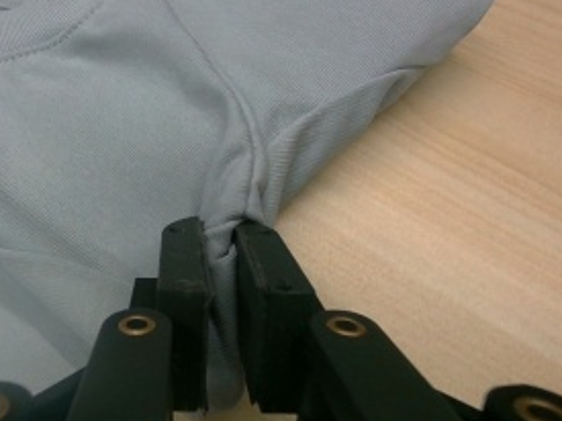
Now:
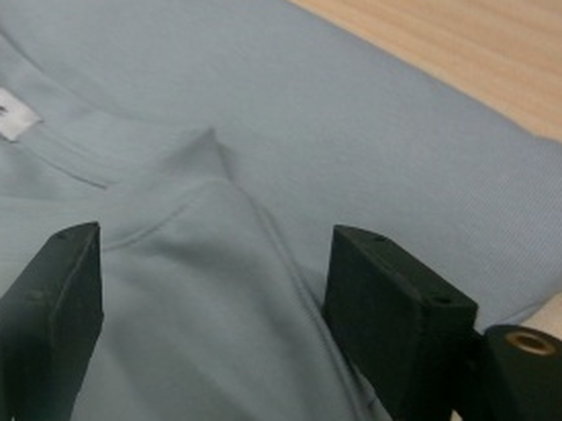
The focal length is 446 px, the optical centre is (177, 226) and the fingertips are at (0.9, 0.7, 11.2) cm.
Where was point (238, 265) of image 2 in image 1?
[153, 47]
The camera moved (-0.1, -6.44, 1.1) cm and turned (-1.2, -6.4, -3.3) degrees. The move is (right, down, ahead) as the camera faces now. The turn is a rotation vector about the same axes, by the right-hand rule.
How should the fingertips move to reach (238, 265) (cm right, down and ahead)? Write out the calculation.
Same point in image 1: (153, 47)
Lens distortion: small
Corrected for the turn = (153, 47) rotated by (1.2, 6.4, 3.3) degrees = (214, 36)
Parallax in y = 36 - 265 = -229 px
Pixels from centre = 36 - 226 = -190 px
Depth = (focal length * move down - pixels from centre * move ahead) / parallax = (446 * (-6.44) - (-190) * 1.1) / (-229) = (-2872.24 - (-209)) / (-229) = -2663.24 / (-229) = 11.6 cm
Right of the camera = (x - centre x) * depth / focal length = (238 - 177) * 11.6 / 446 = 1.6 cm
Down from the camera = (y - centre y) * depth / focal length = (265 - 226) * 11.6 / 446 = 1.0 cm
Offset = (right, down, depth) - fingertips = (1.6, 1.0, 11.6) - (0.9, 0.7, 11.2) = (0.7, 0.3, 0.4) cm
Between the fingers? yes
